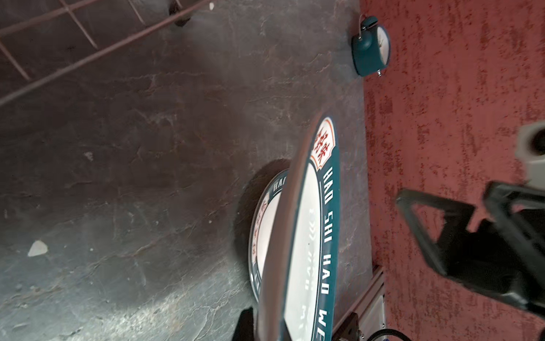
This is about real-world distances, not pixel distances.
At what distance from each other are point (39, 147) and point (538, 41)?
29.24 inches

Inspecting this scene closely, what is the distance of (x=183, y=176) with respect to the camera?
0.216 metres

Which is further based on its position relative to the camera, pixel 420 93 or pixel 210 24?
pixel 420 93

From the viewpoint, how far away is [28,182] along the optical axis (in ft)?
0.446

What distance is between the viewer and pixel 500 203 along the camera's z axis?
146 mm

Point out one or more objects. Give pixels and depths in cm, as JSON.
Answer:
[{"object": "held plate", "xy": [307, 252], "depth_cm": 18.6}]

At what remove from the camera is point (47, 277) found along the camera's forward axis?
0.457 ft

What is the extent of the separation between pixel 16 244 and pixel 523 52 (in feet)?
2.488

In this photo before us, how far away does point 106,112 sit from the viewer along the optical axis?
0.560ft

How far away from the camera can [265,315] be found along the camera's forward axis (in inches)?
2.71

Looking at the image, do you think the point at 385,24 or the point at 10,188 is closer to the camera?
the point at 10,188

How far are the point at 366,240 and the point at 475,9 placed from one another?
49.9 centimetres

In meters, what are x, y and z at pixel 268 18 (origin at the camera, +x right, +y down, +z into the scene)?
(-0.006, -0.182, 0.326)

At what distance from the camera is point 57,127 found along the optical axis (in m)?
0.148

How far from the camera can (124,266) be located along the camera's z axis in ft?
0.569

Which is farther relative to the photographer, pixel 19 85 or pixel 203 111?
pixel 203 111

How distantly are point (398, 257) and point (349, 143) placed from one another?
332 mm

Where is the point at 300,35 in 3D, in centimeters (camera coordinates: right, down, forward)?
(4.2, -19.2, 38.9)
